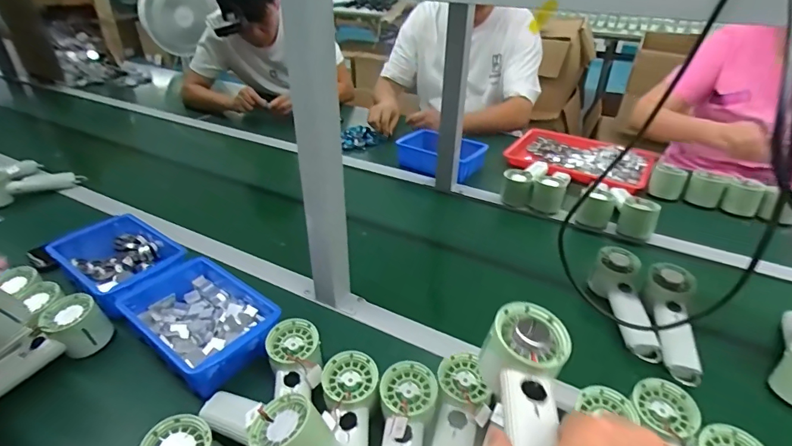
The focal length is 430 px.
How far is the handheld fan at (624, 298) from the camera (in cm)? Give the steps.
Opposite edges: (613, 246), (640, 358)
True size ≈ 17.6 cm
Size in pixels = √((640 − 613)² + (358 − 246)²) = 115 px
Depth = focal length × true size ÷ size in pixels = 430 × 17.6 ÷ 115 = 65.8 cm
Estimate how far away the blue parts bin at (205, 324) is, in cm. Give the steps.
Opposite edges: (162, 273), (250, 363)
True size ≈ 17.4 cm
Size in pixels = √((250 − 162)² + (363 − 273)²) = 126 px
Depth = focal length × true size ÷ size in pixels = 430 × 17.4 ÷ 126 = 59.4 cm
